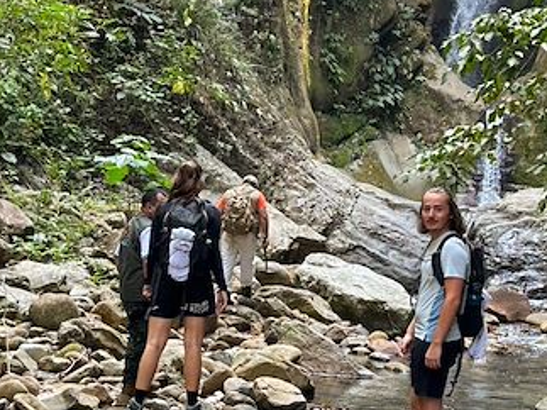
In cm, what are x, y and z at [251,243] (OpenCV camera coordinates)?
(-24, 44, 1113)

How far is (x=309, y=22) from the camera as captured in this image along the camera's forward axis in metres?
23.7

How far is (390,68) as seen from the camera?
86.3 ft

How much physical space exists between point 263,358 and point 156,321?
203 centimetres

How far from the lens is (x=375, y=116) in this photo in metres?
25.9

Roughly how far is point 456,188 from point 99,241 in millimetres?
6051

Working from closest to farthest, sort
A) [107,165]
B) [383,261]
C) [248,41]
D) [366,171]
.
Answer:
[107,165] → [383,261] → [248,41] → [366,171]

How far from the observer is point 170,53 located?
49.9 feet

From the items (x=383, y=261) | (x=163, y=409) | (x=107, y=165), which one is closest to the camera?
(x=163, y=409)

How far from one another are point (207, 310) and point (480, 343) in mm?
1992

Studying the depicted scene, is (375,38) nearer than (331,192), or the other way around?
(331,192)

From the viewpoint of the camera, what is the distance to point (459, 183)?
20.1 ft

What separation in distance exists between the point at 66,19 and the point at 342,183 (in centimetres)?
770

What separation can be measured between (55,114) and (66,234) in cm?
346

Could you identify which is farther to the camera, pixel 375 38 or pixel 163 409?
pixel 375 38

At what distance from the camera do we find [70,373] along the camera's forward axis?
25.3 feet

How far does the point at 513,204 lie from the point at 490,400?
1095cm

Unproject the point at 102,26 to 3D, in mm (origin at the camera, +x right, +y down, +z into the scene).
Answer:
(-2565, -2709, 14420)

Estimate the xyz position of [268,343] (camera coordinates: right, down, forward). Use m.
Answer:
(-0.04, 1.45, 10.15)

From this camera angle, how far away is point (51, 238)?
35.0 feet

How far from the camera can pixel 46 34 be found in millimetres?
12099

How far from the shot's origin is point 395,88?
86.0ft

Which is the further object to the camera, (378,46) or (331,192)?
(378,46)
